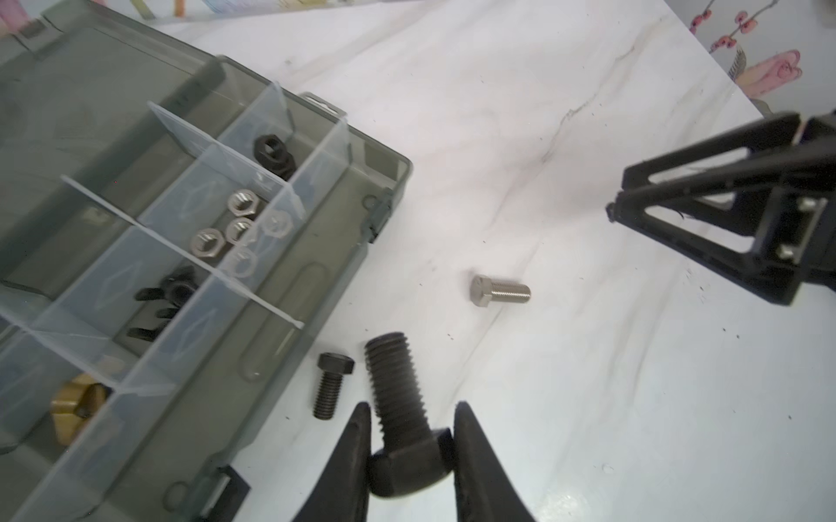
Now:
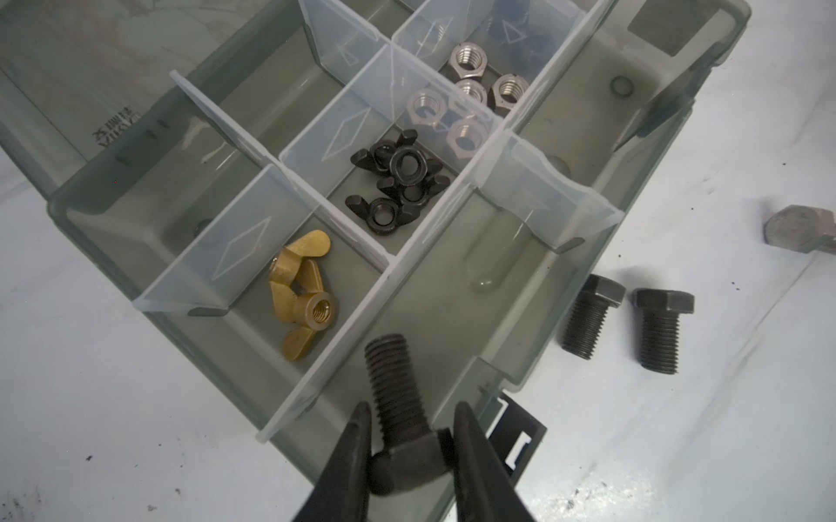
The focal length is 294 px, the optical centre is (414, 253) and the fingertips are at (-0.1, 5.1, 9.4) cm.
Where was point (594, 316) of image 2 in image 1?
[331, 384]
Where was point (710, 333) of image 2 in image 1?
[432, 375]
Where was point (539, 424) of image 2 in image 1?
[245, 485]
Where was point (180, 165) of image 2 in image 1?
out of view
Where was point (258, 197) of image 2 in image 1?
[22, 355]
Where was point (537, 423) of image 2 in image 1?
[244, 485]
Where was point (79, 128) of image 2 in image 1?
out of view
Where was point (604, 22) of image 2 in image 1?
[352, 160]
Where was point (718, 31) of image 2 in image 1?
[400, 172]
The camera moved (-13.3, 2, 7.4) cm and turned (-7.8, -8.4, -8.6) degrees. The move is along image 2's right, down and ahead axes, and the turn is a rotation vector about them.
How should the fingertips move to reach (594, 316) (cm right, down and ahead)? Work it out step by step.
Match in image 1: (331, 384)
Lens distortion: small
With the camera's turn undone = (331, 384) rotated by (7.8, 8.4, 8.6) degrees = (364, 326)
Disparity in x = 364 - 594 = -230 px
Pixels from centre = 364 - 414 = -50 px
Depth = (focal length * move right - pixels from centre * move ahead) / disparity = (294 * (-13.3) - (-50) * 7.4) / (-230) = (-3910.2 - (-370)) / (-230) = -3540.2 / (-230) = 15.4 cm
Right of the camera ~ 9.5 cm
Down from the camera ~ 3.1 cm
From the fingertips = (right, down, depth) - fingertips = (9.5, 3.1, 15.4) - (-0.1, 5.1, 9.4) = (9.6, -2.0, 6.0) cm
Would the fingertips close on that exact spot? no
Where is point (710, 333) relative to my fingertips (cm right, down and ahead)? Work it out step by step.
Match in image 1: (432, 375)
Lens distortion: small
With the camera's turn undone = (432, 375) rotated by (7.8, 8.4, 8.6) degrees = (459, 336)
Disparity in x = 459 - 710 = -251 px
Pixels from centre = 459 - 414 = 45 px
Depth = (focal length * move right - pixels from centre * move ahead) / disparity = (294 * (-13.3) - 45 * 7.4) / (-251) = (-3910.2 - 333) / (-251) = -4243.2 / (-251) = 16.9 cm
Right of the camera ~ 17.1 cm
Down from the camera ~ 4.4 cm
From the fingertips = (right, down, depth) - fingertips = (17.1, 4.4, 16.9) - (-0.1, 5.1, 9.4) = (17.2, -0.7, 7.5) cm
Would the fingertips close on that exact spot? no
